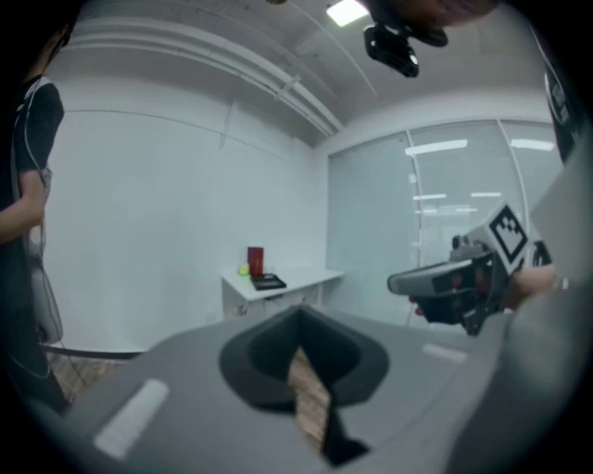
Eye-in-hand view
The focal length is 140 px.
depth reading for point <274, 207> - 1588 mm
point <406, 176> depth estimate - 1151 mm
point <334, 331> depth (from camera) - 64 mm
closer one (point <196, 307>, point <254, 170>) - point <196, 307>
